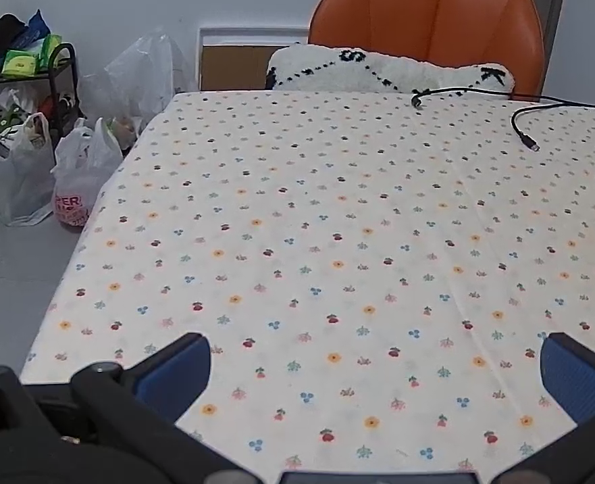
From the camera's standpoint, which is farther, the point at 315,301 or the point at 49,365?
the point at 315,301

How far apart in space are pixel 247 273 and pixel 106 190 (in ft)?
0.586

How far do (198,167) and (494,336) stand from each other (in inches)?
12.15

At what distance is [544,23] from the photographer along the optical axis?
65.90 inches

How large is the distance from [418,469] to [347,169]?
1.001 feet

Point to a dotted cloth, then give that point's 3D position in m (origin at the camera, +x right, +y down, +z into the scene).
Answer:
[350, 240], at (0.041, -0.001, 0.389)

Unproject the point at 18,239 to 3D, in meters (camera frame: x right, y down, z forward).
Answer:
(-1.000, 0.003, 1.594)

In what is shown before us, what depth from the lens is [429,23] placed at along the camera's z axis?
95.8 centimetres

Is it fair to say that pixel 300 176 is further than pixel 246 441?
Yes

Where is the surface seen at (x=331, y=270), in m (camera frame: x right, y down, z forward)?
(0.024, 0.021, 0.361)

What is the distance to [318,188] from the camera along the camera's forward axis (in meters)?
0.450

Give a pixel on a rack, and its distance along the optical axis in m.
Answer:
(7, 77), 1.534 m

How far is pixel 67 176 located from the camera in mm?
1473

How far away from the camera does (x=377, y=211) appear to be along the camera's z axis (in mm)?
419

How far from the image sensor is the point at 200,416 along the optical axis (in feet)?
0.862

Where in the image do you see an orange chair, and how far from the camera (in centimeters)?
(431, 23), 95.6 centimeters

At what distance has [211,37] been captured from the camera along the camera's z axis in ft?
5.592

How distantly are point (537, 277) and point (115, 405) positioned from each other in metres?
0.345

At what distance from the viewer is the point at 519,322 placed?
0.317 m
